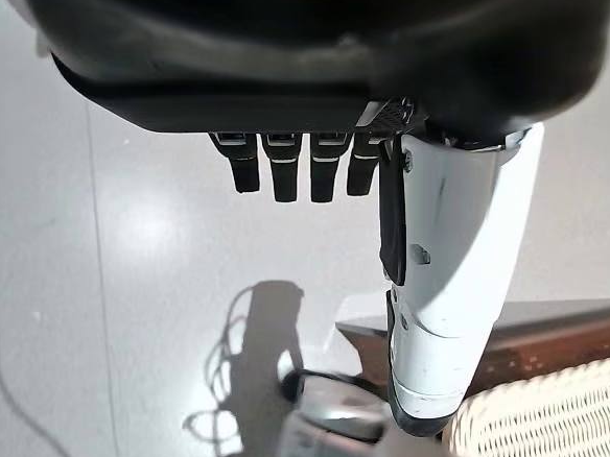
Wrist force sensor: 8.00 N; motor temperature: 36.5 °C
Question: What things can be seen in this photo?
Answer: There are black robot fingers, a white and black robot limb, a pale floor with shadows on it, and a cream woven surface with a brown wooden edge.

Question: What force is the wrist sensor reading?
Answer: 8.00 N

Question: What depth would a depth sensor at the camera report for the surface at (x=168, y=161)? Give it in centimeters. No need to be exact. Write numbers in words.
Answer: sixty-six centimetres

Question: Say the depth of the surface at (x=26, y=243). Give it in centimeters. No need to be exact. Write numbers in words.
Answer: fifty-nine centimetres

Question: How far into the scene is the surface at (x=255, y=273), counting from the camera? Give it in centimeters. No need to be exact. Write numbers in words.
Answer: sixty-one centimetres

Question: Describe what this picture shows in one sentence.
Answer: A black robot hand with its fingers pointing down and a white robot limb are seen above a shiny pale floor, next to a woven piece with a brown wooden edge.

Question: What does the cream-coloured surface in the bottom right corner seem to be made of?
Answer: It seems to be made of a woven material, like wicker or cane.

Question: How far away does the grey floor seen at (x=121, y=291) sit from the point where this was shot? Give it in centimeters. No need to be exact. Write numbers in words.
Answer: fifty-eight centimetres

